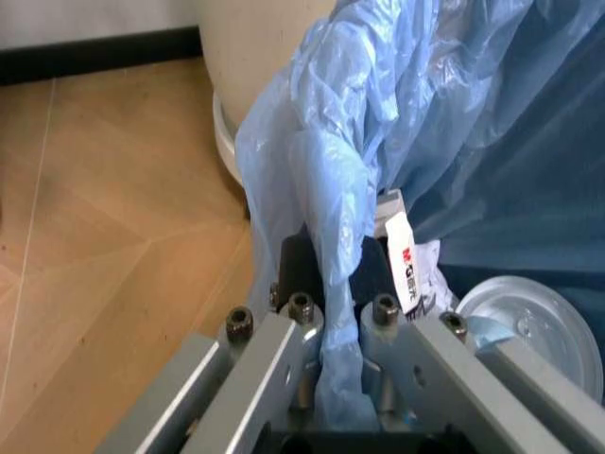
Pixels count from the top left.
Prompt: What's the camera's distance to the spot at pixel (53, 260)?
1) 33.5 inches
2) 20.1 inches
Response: 2)

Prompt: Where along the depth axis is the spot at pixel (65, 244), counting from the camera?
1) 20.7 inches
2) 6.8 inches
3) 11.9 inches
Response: 1)

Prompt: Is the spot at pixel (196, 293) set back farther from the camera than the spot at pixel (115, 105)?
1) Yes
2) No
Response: 2)

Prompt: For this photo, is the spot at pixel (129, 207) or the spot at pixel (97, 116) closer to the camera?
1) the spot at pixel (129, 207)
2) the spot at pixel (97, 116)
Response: 1)

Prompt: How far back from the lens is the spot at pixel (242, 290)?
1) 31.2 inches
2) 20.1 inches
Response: 2)

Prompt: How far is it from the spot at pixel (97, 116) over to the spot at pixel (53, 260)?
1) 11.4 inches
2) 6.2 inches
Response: 1)

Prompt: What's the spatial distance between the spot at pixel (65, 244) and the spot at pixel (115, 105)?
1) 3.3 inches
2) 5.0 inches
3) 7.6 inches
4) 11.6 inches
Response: 4)

